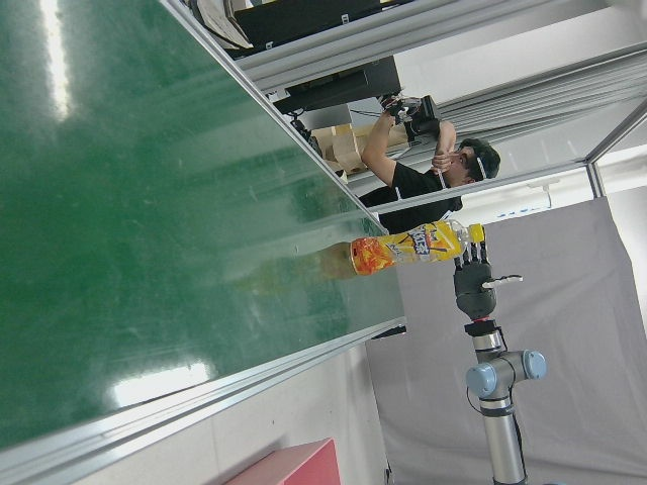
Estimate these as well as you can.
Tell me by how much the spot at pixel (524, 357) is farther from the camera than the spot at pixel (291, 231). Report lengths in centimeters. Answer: ~71.4 centimetres
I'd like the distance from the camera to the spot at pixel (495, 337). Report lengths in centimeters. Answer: ~127.3 centimetres
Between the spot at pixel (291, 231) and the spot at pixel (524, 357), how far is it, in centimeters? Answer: ~95.0 centimetres
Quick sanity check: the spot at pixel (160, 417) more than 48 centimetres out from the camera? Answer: No
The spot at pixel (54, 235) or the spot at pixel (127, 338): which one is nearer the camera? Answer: The spot at pixel (54, 235)
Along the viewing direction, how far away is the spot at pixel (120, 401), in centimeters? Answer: ~19.8 centimetres
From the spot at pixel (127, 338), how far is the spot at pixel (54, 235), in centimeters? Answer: ~5.7 centimetres
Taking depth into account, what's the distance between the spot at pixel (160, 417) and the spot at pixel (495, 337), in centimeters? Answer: ~119.8 centimetres
